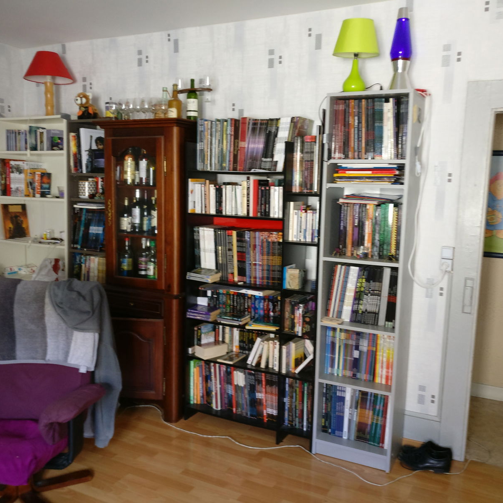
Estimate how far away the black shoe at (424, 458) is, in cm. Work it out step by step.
Edge pixels: (398, 453), (452, 459)
Physical span across the line of sight ≈ 30.6 cm
Span in the image = √((452 - 398)² + (459 - 453)²) = 54 px
Focal length ≈ 540 px
Depth = focal length · physical span / span in the image = 540 · 30.6 / 54 = 306.0 cm
